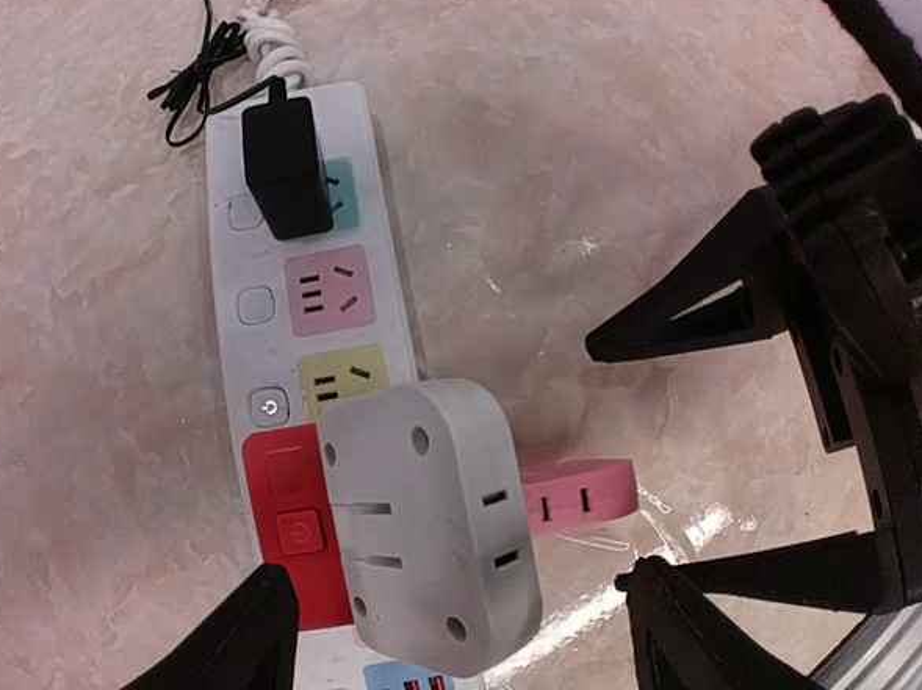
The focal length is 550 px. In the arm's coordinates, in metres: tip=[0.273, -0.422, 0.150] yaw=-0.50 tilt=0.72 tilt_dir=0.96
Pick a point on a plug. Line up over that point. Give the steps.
Plug: pixel (418, 456)
Spot straight below the gripper: (457, 581)
Gap right in the image ≈ -0.007 m
Gap up in the image ≈ 0.026 m
Image right, in the arm's axes = (cos(yaw), sin(yaw)) = (cos(-0.50), sin(-0.50)) = (0.878, -0.479)
Image up, in the arm's axes = (-sin(yaw), cos(yaw)) = (0.479, 0.878)
Move = gap right * image right + gap up * image up = -0.007 * (0.878, -0.479) + 0.026 * (0.479, 0.878) = (0.006, 0.026) m
Target = tip + move = (0.273, -0.422) + (0.006, 0.026) = (0.279, -0.396) m
Length of the move = sqrt(0.006^2 + 0.026^2) = 0.027 m
Lined up to begin with (within 0.02 m)? 0.027 >= 0.02, so no
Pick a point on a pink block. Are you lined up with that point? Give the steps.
Pink block: pixel (572, 493)
Spot straight below the gripper: (457, 581)
Gap right in the image ≈ 0.038 m
Gap up in the image ≈ 0.014 m
Image right, in the arm's axes = (cos(yaw), sin(yaw)) = (cos(-0.50), sin(-0.50)) = (0.878, -0.479)
Image up, in the arm's axes = (-sin(yaw), cos(yaw)) = (0.479, 0.878)
Move = gap right * image right + gap up * image up = 0.038 * (0.878, -0.479) + 0.014 * (0.479, 0.878) = (0.040, -0.006) m
Target = tip + move = (0.273, -0.422) + (0.040, -0.006) = (0.313, -0.428) m
Length of the move = sqrt(0.040^2 + (-0.006)^2) = 0.040 m
Lined up (within 0.02 m)? 0.040 >= 0.02, so no
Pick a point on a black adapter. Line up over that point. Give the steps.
Black adapter: pixel (284, 165)
Spot straight below the gripper: (457, 581)
Gap right in the image ≈ -0.052 m
Gap up in the image ≈ 0.122 m
Image right, in the arm's axes = (cos(yaw), sin(yaw)) = (cos(-0.50), sin(-0.50)) = (0.878, -0.479)
Image up, in the arm's axes = (-sin(yaw), cos(yaw)) = (0.479, 0.878)
Move = gap right * image right + gap up * image up = -0.052 * (0.878, -0.479) + 0.122 * (0.479, 0.878) = (0.013, 0.132) m
Target = tip + move = (0.273, -0.422) + (0.013, 0.132) = (0.286, -0.290) m
Length of the move = sqrt(0.013^2 + 0.132^2) = 0.133 m
Lined up to begin with (within 0.02 m)? 0.133 >= 0.02, so no
